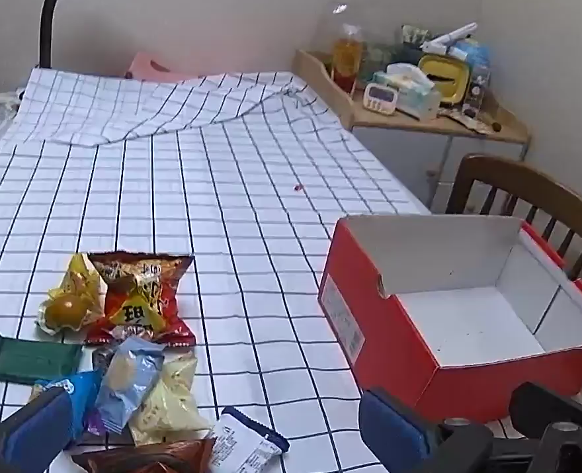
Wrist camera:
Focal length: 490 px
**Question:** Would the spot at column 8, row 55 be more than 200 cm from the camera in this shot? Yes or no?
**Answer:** No

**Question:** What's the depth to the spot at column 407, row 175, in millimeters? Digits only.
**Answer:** 1189

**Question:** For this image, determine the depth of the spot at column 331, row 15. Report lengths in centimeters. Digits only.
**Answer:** 115.3

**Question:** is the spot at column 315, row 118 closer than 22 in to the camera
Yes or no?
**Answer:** No

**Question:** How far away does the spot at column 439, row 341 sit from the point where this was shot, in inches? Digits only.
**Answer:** 21.3

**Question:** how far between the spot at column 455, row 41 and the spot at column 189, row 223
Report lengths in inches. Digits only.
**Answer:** 42.5

